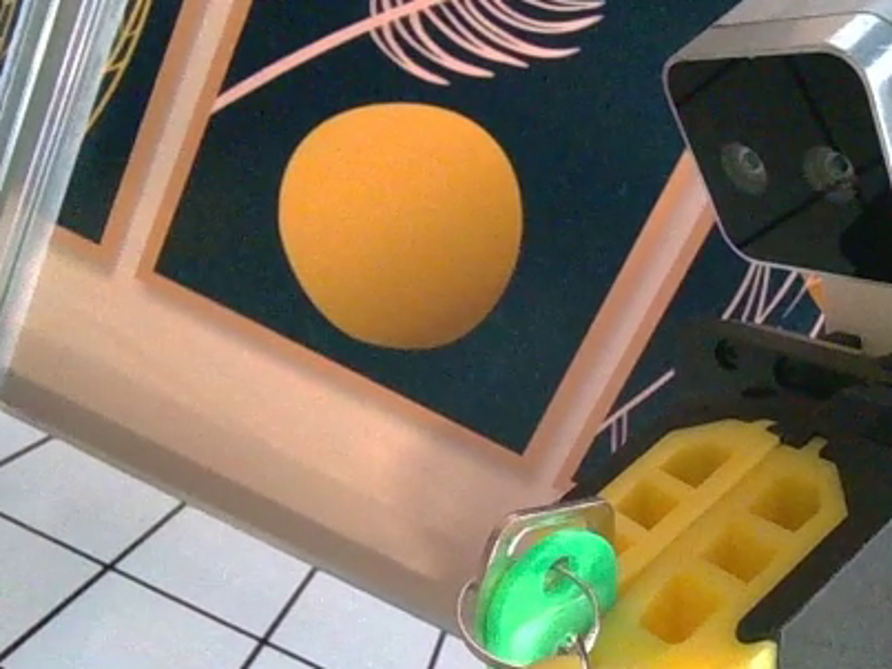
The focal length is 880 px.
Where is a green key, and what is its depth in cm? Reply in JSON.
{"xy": [532, 608], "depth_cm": 11.6}
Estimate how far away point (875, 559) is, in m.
0.123
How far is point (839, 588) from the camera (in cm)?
11.9
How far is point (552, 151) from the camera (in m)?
0.611
